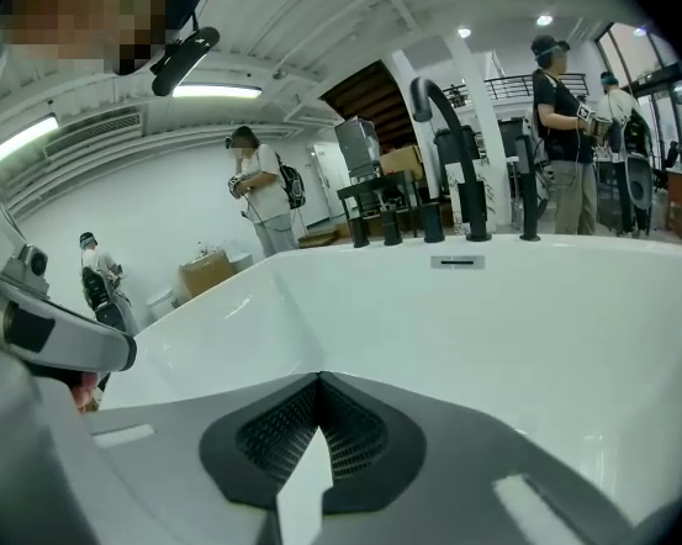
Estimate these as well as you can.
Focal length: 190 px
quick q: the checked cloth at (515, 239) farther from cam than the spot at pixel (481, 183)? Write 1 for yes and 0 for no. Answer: The camera can't see the checked cloth from here.
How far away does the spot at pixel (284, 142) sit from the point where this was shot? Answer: 363.3 centimeters.
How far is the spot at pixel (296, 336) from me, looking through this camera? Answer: 74.7 centimeters.
